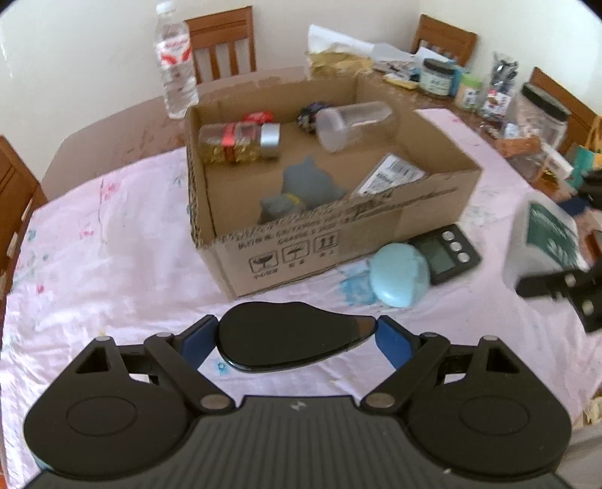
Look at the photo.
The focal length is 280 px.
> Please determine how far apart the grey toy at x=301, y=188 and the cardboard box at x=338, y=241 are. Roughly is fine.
Close to 0.05 meters.
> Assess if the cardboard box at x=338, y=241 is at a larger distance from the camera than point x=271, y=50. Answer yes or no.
no
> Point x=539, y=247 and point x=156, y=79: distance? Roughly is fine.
About 1.35 meters apart.
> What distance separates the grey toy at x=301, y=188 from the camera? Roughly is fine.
I'd estimate 0.22 meters.
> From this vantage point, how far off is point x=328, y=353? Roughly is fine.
Depth: 0.13 meters.
